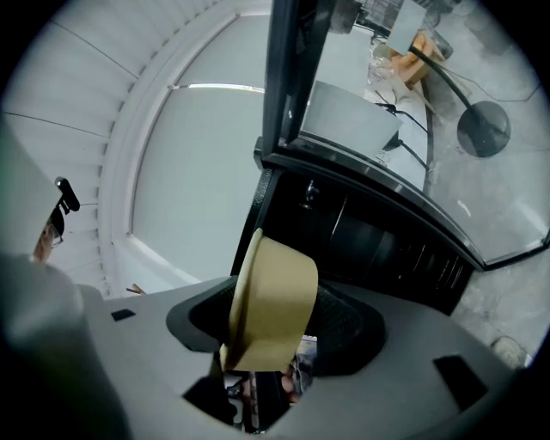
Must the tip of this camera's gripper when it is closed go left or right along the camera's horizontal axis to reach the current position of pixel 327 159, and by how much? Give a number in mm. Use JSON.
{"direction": "right", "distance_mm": 73}

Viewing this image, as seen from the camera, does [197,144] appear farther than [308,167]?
Yes

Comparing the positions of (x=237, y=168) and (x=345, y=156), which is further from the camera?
(x=237, y=168)

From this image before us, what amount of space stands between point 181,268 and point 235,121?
135.1cm

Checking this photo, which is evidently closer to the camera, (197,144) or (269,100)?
(269,100)

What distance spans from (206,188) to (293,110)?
0.97 meters

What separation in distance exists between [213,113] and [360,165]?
1.23 meters

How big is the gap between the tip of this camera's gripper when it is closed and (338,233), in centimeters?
48.1

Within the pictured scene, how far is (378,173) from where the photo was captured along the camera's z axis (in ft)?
0.48

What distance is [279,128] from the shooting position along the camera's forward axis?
0.14 m

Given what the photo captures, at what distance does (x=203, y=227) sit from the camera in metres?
0.94

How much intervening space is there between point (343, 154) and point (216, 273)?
1.15 m

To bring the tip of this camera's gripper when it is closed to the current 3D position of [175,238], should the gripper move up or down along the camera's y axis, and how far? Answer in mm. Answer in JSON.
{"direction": "down", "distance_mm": 144}

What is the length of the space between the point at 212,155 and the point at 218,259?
80.6 cm

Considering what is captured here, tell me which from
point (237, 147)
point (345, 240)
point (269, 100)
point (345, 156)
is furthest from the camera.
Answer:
point (237, 147)

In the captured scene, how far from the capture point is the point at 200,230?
3.119 feet

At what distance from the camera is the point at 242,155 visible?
86.9 cm

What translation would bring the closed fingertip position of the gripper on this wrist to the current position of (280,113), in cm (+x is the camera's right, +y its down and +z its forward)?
(1.2, -16.2, 1.1)

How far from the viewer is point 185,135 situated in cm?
88.3

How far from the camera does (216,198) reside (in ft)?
3.00

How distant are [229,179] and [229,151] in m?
0.21

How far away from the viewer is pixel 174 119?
2.864 feet

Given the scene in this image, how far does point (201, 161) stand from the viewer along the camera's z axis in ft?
2.94

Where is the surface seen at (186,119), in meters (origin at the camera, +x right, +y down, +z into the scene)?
(-0.794, -0.863, 0.867)

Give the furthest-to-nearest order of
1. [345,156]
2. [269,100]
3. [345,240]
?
[345,240]
[345,156]
[269,100]

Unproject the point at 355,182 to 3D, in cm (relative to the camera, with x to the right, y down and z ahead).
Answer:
(10.7, -4.6, 15.7)

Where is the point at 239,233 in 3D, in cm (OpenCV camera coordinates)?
(-26.6, 12.4, 92.5)
